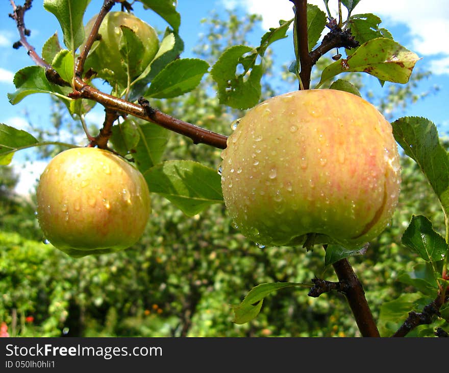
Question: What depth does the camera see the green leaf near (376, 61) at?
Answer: 12.7 in

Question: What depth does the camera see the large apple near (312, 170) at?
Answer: 11.5 in

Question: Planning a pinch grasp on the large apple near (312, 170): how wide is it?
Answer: 3.2 in

